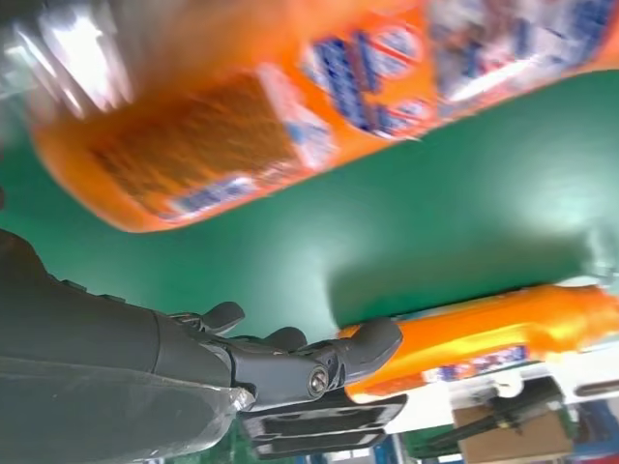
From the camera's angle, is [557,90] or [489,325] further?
[489,325]

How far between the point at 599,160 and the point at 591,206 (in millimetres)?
57

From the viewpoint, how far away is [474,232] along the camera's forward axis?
0.330 m

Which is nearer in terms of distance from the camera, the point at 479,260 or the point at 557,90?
the point at 557,90

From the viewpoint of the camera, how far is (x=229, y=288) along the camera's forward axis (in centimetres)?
37.0

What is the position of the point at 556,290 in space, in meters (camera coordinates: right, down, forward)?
(0.238, 0.057, 0.410)

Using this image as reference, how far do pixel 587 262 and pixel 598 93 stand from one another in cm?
21.9

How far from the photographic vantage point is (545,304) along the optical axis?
0.400 metres

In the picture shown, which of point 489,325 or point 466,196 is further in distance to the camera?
point 489,325

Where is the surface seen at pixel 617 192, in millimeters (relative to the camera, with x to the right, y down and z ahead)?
(217, -28, 303)

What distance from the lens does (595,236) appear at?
35.2 centimetres

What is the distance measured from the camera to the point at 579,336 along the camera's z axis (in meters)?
0.392

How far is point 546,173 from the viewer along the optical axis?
0.278 metres

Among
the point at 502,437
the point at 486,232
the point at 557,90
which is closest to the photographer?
the point at 557,90

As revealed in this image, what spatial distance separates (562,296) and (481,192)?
189mm

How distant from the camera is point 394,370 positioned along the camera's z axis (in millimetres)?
422

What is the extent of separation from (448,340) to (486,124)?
238 millimetres

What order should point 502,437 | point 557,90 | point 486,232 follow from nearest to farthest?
point 557,90 → point 486,232 → point 502,437

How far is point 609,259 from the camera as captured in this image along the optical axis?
39.0 cm

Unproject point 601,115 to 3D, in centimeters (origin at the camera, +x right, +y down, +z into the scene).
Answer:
(16.2, -6.5, 23.9)

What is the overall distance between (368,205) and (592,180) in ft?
0.495

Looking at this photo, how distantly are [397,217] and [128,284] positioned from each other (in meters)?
0.231

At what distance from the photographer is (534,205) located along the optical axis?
1.009 feet
